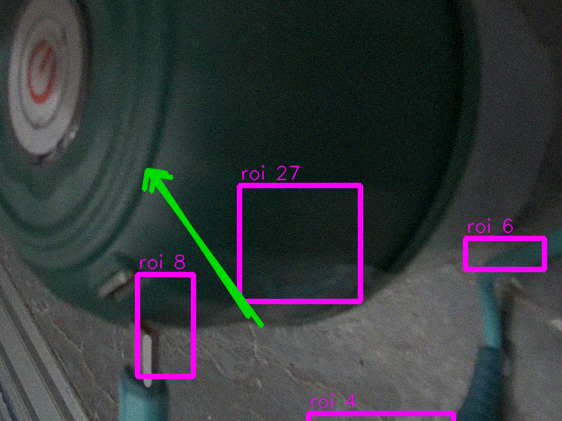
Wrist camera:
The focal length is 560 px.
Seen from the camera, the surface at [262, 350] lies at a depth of 20.8 cm.
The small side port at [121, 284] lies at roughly 7.7 cm from the camera.
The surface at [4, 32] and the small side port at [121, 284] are 4.6 cm apart.
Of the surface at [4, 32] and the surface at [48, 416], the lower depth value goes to the surface at [4, 32].
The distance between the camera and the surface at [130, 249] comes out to 7.4 cm.
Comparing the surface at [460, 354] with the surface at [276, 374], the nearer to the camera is the surface at [460, 354].
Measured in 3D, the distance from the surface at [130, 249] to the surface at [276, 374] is 14.0 cm.
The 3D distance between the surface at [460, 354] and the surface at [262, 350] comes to 6.9 cm.
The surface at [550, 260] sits 15.1 cm from the camera.
